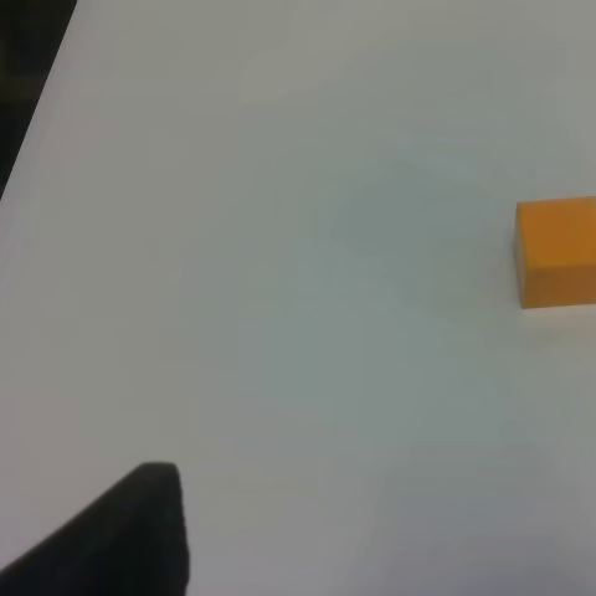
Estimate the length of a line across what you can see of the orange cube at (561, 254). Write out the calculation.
Actual span ~ 5.5 cm
Edges: (557, 198), (566, 306)
Span in pixels = sqrt((566 - 557)**2 + (306 - 198)**2) = 108 px
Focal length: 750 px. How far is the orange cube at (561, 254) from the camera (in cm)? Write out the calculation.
Depth = focal length * actual span / span in pixels = 750 * 5.5 / 108 = 38.2 cm
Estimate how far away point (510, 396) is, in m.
0.37
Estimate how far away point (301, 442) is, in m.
0.37
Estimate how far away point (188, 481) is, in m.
0.36
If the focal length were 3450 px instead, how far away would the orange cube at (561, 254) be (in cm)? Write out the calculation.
Depth = focal length * actual span / span in pixels = 3450 * 5.5 / 108 = 175.7 cm
